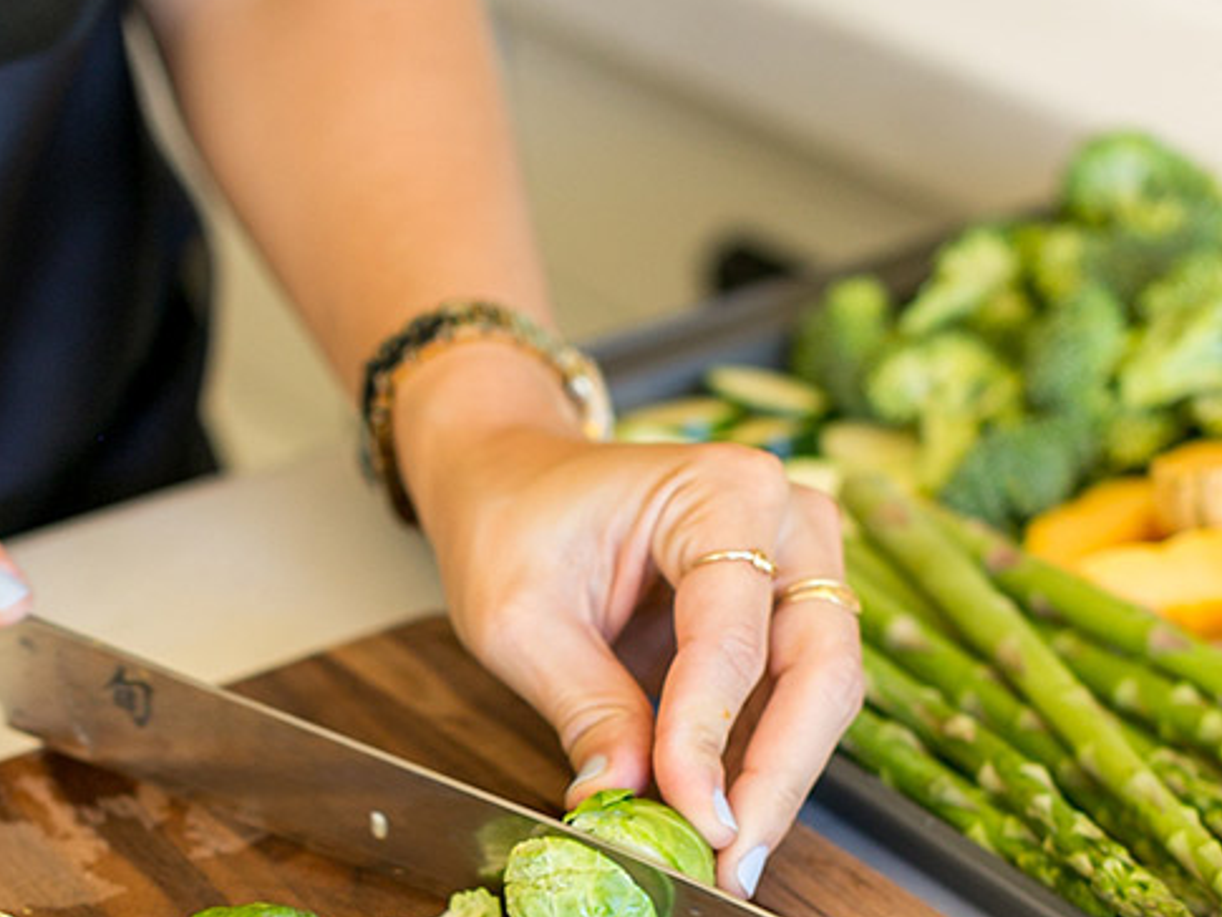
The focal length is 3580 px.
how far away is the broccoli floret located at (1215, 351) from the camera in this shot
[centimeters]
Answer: 84.1 cm
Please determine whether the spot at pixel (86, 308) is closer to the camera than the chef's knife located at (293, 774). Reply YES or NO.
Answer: NO
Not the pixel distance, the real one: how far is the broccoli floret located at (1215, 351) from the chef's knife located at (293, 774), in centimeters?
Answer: 26.8 cm
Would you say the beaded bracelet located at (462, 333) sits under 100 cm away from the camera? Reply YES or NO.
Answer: YES
